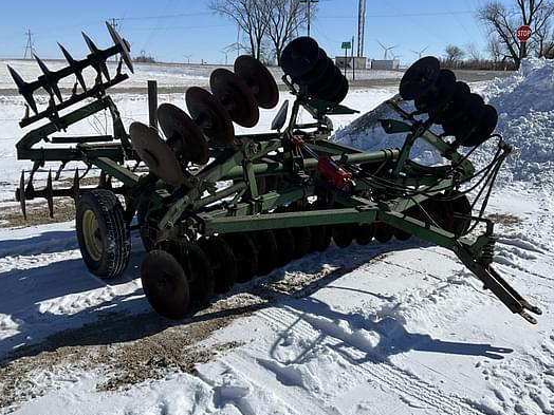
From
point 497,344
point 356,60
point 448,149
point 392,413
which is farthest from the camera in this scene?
point 356,60

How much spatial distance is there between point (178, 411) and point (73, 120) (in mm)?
3766

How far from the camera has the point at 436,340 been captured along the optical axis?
13.9 feet

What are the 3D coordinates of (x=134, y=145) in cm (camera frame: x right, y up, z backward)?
(-93, 41, -410)

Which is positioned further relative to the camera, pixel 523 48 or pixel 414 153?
pixel 523 48

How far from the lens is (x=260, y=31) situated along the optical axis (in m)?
51.4

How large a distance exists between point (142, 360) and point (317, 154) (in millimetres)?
2709

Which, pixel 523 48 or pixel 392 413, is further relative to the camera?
pixel 523 48

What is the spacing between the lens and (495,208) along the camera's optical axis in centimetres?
804

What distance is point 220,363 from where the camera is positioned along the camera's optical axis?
390 centimetres

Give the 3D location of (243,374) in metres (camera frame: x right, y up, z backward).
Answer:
(-0.20, -1.01, -3.77)

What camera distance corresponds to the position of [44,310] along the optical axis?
474 cm

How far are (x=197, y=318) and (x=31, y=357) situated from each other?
3.78 ft

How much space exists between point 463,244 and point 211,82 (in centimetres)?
231

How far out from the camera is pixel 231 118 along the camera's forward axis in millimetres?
4594

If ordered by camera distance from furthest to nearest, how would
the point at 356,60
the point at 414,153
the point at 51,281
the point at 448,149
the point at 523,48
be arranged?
1. the point at 356,60
2. the point at 523,48
3. the point at 414,153
4. the point at 448,149
5. the point at 51,281

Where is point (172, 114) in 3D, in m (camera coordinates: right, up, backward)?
(-0.71, 0.63, -4.21)

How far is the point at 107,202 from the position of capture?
5.11m

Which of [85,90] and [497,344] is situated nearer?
[497,344]

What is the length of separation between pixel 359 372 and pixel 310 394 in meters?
0.41

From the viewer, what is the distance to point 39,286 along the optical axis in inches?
207

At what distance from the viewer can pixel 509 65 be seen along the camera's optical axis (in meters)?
52.7

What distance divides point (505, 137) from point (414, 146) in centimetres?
156
